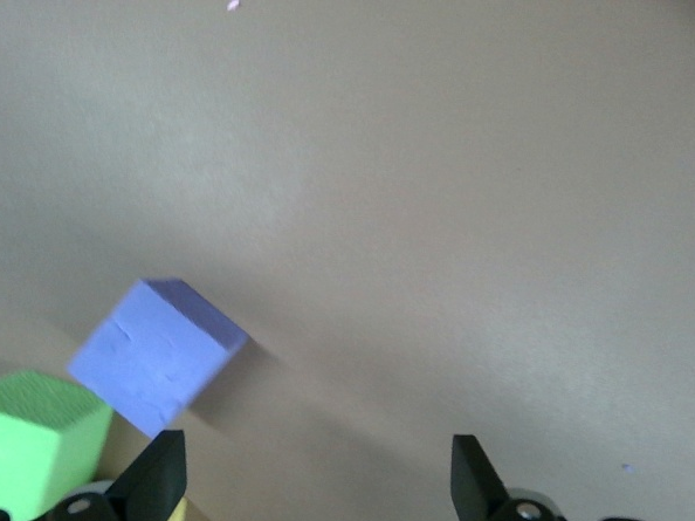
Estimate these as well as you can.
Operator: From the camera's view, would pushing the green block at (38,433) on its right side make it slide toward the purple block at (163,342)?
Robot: no
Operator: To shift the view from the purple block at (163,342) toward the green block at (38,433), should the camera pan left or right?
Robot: left
